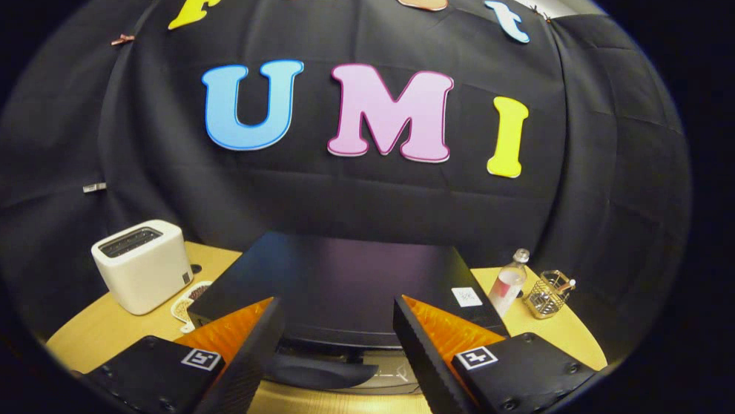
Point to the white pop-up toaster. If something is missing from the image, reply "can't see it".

x=142, y=274

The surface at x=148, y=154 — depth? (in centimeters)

57.9

